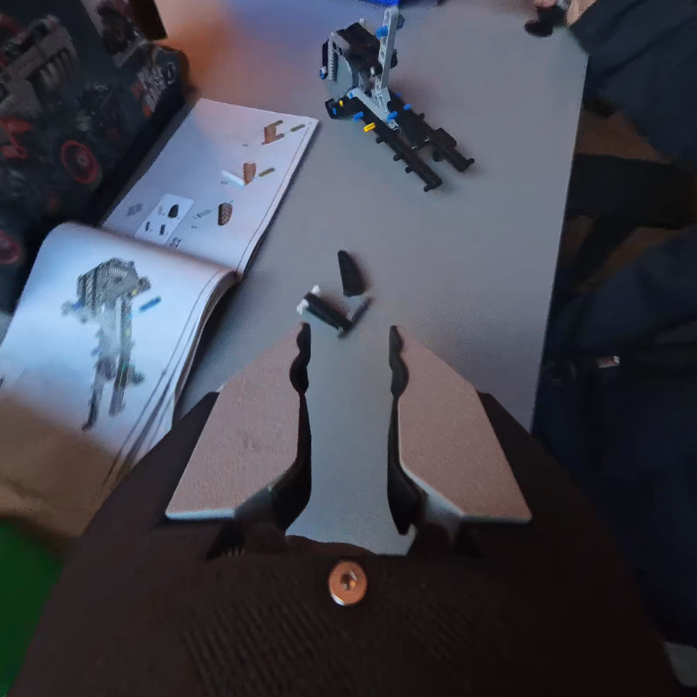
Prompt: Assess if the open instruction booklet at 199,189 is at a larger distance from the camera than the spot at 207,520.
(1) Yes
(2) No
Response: 1

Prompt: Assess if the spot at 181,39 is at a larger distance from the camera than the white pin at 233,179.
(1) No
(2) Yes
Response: 2

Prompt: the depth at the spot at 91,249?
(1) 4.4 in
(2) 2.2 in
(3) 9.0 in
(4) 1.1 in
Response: 3

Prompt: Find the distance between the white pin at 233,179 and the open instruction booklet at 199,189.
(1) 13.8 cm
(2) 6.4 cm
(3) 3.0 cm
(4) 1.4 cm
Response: 3

